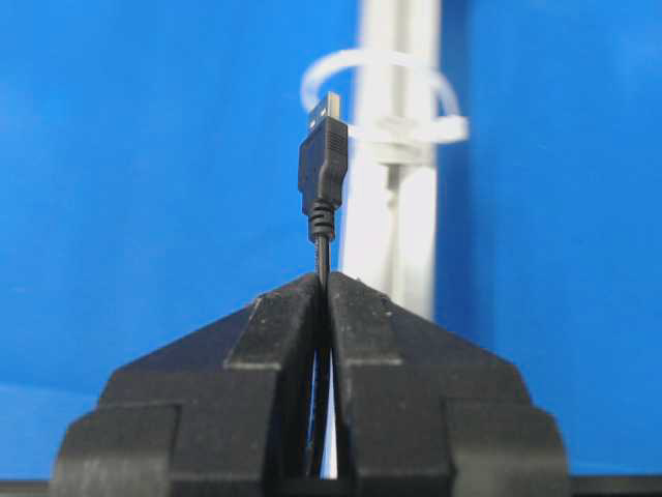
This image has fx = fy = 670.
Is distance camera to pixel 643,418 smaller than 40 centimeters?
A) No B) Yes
B)
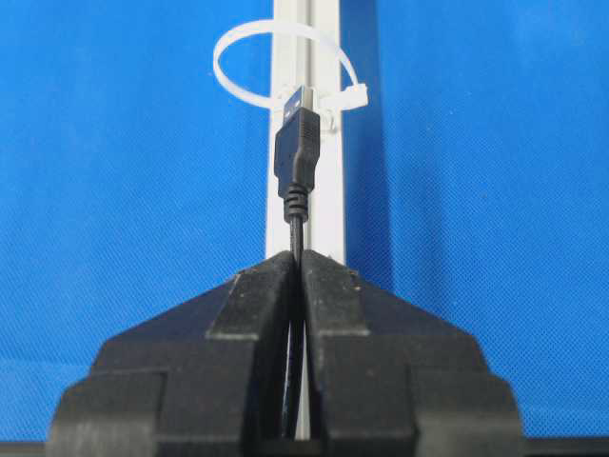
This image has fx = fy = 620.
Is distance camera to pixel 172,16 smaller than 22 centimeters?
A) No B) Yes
A)
